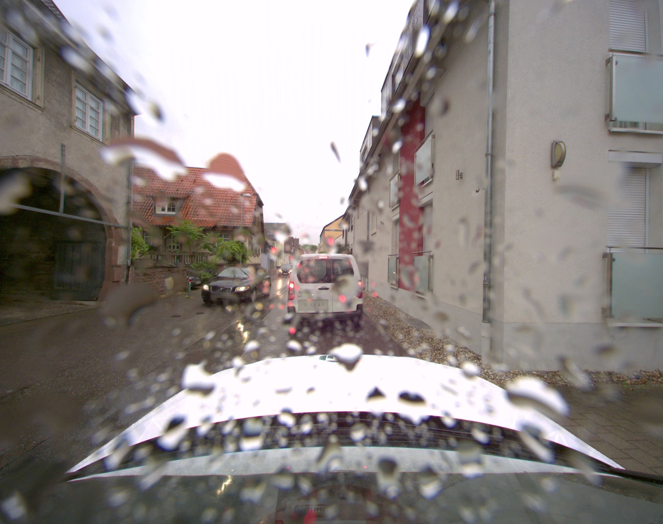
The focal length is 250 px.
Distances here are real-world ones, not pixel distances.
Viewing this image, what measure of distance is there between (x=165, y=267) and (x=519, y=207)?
1234 centimetres

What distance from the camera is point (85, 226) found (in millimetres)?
8200

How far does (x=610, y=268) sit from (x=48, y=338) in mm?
9735

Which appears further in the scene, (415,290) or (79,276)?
(79,276)

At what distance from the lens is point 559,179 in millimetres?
3734

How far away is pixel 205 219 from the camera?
62.1ft

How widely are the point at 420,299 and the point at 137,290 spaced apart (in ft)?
33.2

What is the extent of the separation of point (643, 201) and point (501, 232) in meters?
2.55

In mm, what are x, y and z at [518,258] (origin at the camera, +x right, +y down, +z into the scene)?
(2727, -36, 3718)

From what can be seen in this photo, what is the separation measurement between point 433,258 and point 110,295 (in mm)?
10121

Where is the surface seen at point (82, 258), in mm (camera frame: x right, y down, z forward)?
(-8352, -82, 8168)

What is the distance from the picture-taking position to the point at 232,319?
8.74 m

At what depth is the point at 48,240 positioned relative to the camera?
8.23 metres

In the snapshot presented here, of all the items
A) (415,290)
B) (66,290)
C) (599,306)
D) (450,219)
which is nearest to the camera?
(599,306)

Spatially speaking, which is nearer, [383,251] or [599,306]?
[599,306]

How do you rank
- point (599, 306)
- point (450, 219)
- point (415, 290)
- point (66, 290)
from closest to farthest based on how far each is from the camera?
1. point (599, 306)
2. point (450, 219)
3. point (415, 290)
4. point (66, 290)

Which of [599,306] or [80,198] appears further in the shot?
[80,198]

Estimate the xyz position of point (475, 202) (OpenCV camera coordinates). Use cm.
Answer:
(242, -100, 431)

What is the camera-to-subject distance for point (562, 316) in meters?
3.73

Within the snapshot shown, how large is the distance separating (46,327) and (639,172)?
457 inches

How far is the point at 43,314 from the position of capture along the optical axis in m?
6.58

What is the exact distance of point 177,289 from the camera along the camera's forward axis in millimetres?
11625

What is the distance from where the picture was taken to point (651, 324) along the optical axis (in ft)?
12.3
